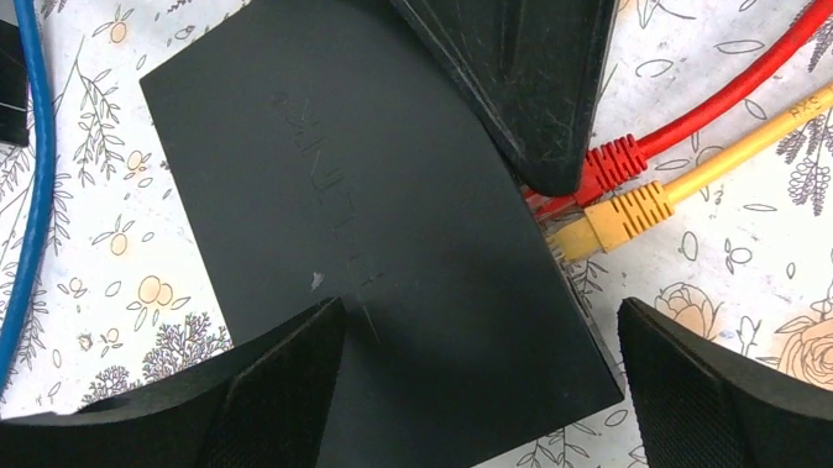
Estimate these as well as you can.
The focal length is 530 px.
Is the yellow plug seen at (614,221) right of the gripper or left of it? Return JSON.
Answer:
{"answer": "right"}
